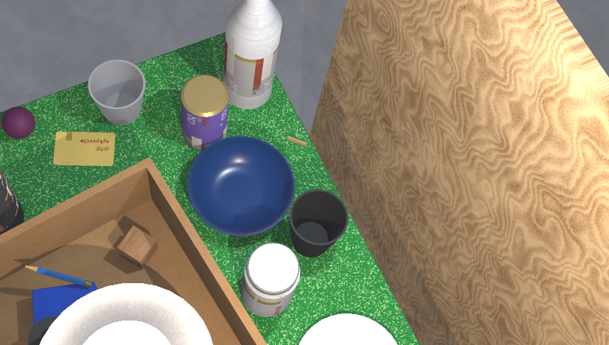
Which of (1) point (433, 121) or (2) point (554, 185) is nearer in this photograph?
(2) point (554, 185)

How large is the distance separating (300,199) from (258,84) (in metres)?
0.192

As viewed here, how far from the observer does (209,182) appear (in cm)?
119.9

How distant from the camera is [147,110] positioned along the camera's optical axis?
4.072 feet

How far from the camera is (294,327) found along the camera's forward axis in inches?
44.85

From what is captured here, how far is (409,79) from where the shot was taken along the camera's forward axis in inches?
51.96

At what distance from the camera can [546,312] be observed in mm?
1196

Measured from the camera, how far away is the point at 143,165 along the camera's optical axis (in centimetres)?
107.8

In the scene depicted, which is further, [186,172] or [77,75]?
[77,75]

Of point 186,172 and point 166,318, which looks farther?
point 186,172

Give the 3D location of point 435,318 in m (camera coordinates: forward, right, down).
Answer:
(1.628, 0.261, 0.289)

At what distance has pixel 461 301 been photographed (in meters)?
1.475

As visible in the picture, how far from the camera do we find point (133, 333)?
3.314 ft

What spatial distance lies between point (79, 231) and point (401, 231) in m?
0.701

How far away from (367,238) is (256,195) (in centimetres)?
67.2

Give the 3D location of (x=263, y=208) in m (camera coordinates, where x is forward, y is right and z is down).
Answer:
(1.197, -0.059, 0.052)

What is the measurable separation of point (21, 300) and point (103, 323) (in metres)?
0.181
